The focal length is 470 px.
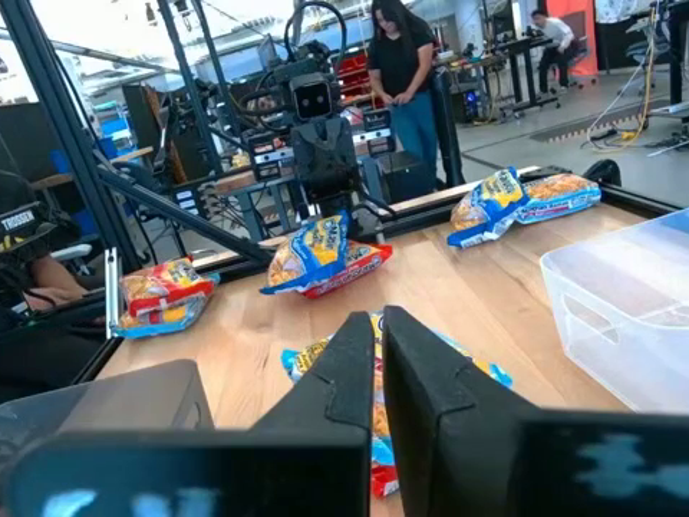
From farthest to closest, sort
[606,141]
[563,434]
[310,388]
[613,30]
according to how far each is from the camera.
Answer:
[613,30] > [606,141] > [310,388] > [563,434]

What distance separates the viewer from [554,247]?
577mm

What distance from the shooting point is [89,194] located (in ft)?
2.311

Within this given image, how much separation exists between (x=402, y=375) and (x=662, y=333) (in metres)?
0.251

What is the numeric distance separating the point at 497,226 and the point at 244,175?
73.28 inches

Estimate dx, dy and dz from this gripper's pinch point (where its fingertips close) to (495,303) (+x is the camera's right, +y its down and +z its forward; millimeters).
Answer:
(152, 28, 383)

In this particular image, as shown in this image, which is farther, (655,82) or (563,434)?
(655,82)

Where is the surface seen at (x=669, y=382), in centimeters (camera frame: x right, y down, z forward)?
(19.1, 7.3, 28.2)

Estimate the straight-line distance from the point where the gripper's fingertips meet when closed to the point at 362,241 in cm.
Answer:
62.6

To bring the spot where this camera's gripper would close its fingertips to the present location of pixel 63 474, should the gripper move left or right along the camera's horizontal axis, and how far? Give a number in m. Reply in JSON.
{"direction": "left", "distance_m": 0.027}

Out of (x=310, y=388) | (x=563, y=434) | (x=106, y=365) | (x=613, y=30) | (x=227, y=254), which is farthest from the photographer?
(x=613, y=30)

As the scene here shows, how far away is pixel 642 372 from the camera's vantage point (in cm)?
29.3

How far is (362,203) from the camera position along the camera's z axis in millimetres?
766

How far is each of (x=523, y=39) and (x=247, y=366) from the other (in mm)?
5232

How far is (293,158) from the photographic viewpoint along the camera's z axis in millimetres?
616

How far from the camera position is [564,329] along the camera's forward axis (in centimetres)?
37.2

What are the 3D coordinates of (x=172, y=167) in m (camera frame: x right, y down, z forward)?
(-1.072, -0.570, 2.857)

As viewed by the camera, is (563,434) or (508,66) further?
(508,66)

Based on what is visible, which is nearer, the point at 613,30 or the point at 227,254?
the point at 227,254

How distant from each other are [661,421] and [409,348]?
0.159 ft

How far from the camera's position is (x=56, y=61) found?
25.85 inches

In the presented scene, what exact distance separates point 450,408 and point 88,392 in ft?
1.357

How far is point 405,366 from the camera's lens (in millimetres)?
78

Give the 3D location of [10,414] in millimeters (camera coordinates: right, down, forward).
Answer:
(-294, 137, 393)

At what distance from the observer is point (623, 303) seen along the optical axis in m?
0.428

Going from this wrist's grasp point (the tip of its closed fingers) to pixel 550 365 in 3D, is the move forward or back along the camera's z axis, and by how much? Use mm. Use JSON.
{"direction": "forward", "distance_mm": 271}

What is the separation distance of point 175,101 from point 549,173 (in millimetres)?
2484
